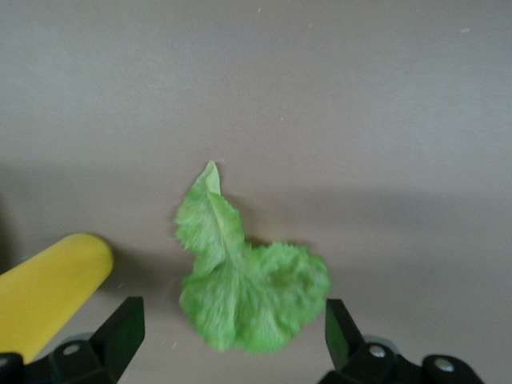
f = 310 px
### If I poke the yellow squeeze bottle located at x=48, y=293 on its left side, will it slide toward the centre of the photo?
Yes

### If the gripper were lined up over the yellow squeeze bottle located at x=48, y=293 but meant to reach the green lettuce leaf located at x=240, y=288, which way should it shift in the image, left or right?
Right

